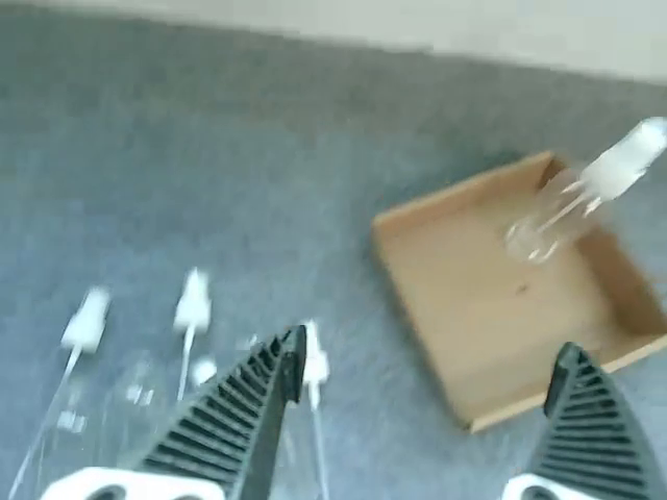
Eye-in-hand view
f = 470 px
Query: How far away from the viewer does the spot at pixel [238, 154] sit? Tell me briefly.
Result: From the viewpoint of this photo, the spot at pixel [238, 154] is 385 millimetres away.
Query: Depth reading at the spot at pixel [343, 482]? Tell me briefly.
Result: The spot at pixel [343, 482] is at a depth of 306 millimetres.
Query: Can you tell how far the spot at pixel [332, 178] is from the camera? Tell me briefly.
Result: The distance between the lens and the spot at pixel [332, 178] is 378 millimetres.
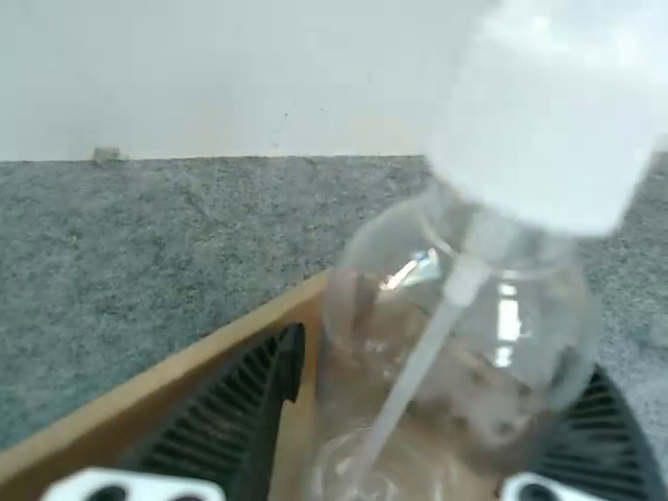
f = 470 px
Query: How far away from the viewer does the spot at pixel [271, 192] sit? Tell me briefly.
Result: From the viewpoint of this photo, the spot at pixel [271, 192] is 220 millimetres away.
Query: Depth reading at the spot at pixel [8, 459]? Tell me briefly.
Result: The spot at pixel [8, 459] is at a depth of 91 millimetres.
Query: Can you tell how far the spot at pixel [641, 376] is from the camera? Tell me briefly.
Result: The distance between the lens and the spot at pixel [641, 376] is 165 millimetres.
